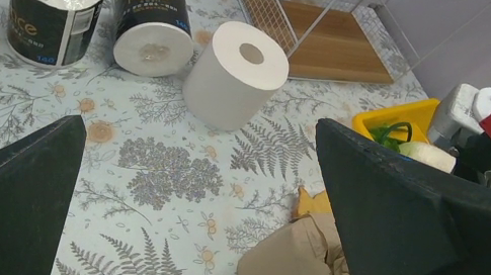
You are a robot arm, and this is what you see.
### Does the end effector need a leftward or rightward shift to align with the plain white paper-towel roll @ (241, 68)?
Right

### How far must the jaws travel forward to reach the level of the plain white paper-towel roll @ (241, 68) in inches?
9.3in

